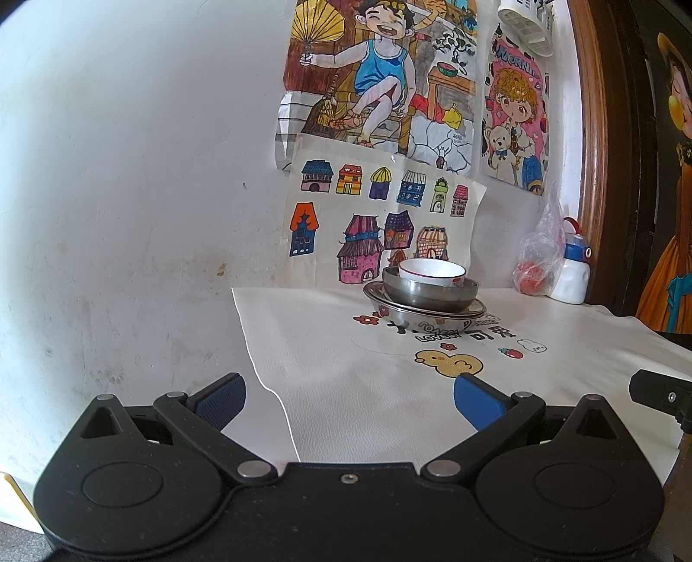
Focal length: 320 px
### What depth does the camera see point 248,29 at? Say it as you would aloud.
Thirty-three centimetres.

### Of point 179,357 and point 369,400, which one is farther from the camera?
Point 179,357.

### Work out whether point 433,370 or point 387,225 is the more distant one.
Point 387,225.

